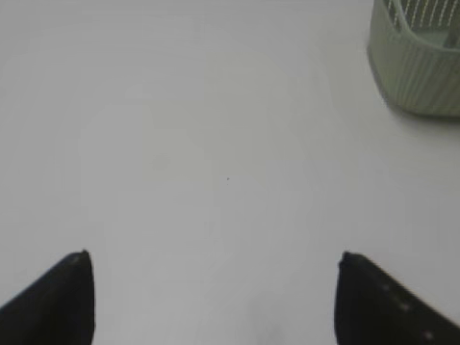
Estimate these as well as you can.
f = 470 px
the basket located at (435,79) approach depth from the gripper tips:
12.9 inches
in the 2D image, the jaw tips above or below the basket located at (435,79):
Below
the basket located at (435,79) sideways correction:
Right by 7.9 inches
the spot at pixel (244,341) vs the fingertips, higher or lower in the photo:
Lower
